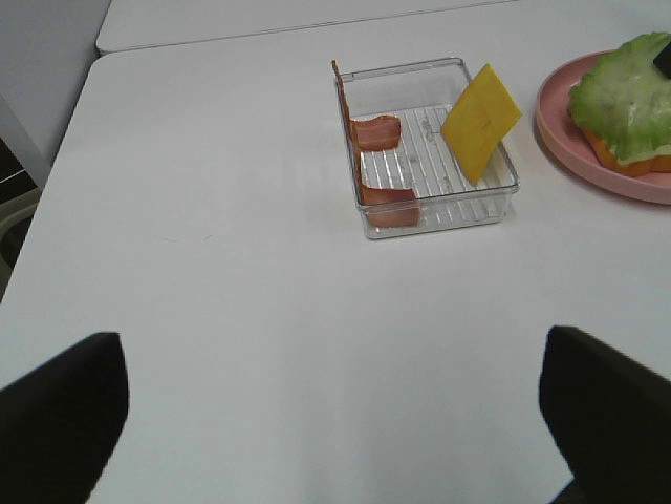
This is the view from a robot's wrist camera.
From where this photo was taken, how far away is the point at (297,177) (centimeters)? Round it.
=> 51 centimeters
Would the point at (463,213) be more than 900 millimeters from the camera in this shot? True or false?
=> false
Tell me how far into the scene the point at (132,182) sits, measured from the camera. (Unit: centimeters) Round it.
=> 53 centimeters
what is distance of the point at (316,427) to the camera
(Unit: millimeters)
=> 354 millimeters
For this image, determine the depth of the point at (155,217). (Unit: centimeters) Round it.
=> 50 centimeters
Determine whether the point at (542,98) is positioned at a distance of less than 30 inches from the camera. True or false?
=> true
